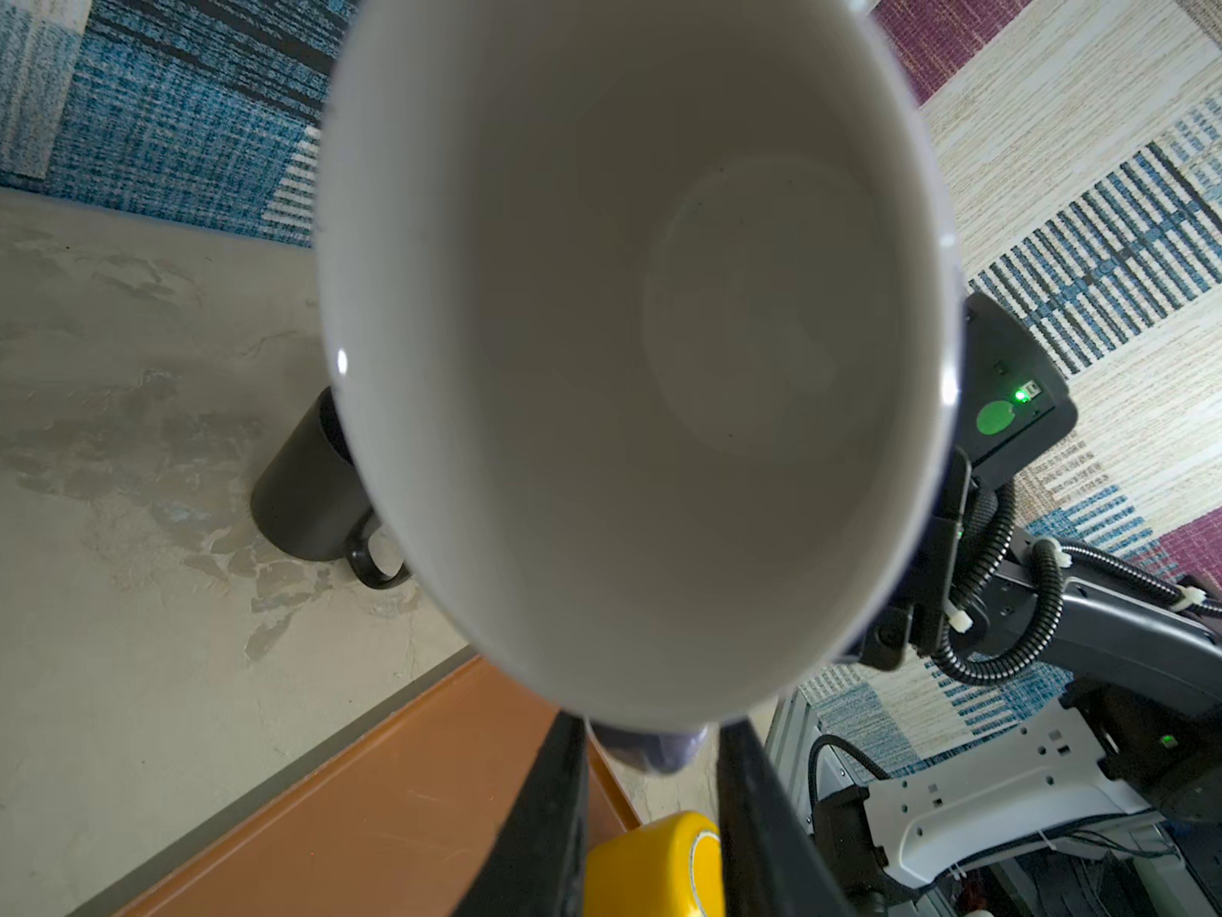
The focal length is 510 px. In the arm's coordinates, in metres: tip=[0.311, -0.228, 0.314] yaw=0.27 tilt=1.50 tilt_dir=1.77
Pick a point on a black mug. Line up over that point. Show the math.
Black mug: pixel (314, 513)
Going straight down, the gripper lands at: (665, 739)
Gap right in the picture ≈ -0.076 m
Gap up in the picture ≈ 0.209 m
Picture right, in the arm's axes = (cos(yaw), sin(yaw)) = (cos(0.27), sin(0.27)) = (0.964, 0.267)
Picture up, in the arm's axes = (-sin(yaw), cos(yaw)) = (-0.267, 0.964)
Move = gap right × picture right + gap up × picture up = -0.076 × (0.964, 0.267) + 0.209 × (-0.267, 0.964) = (-0.129, 0.181) m
Goal = tip + move = (0.311, -0.228) + (-0.129, 0.181) = (0.182, -0.047) m
Distance to move = √((-0.129)² + 0.181²) = 0.222 m
Lined up before moving (within 0.02 m)? 0.222 ≥ 0.02, so no
